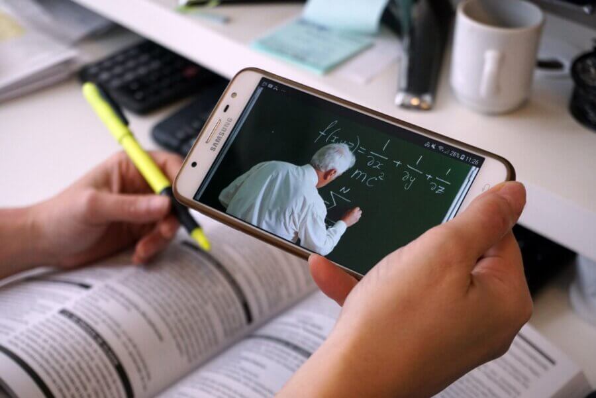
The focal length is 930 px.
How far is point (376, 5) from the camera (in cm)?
66.9
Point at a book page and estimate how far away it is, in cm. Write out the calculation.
Pixel: (263, 354)
Edge pixels: (160, 397), (339, 309)
Size in pixels = √((339 - 160)² + (397 - 309)²) = 199 px
True size ≈ 12.0 cm
Distance = focal length · true size / size in pixels = 930 · 12.0 / 199 = 56.1 cm
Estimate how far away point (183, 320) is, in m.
0.58
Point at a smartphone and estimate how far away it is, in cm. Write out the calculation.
Pixel: (327, 171)
Edge pixels: (189, 153), (512, 177)
Size in pixels = √((512 - 189)² + (177 - 153)²) = 324 px
True size ≈ 17.5 cm
Distance = focal length · true size / size in pixels = 930 · 17.5 / 324 = 50.2 cm
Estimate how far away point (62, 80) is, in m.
0.79
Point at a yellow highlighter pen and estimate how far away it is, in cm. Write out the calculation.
Pixel: (140, 156)
Edge pixels: (87, 82), (208, 249)
Size in pixels = √((208 - 87)² + (249 - 82)²) = 206 px
True size ≈ 13.7 cm
Distance = focal length · true size / size in pixels = 930 · 13.7 / 206 = 61.8 cm
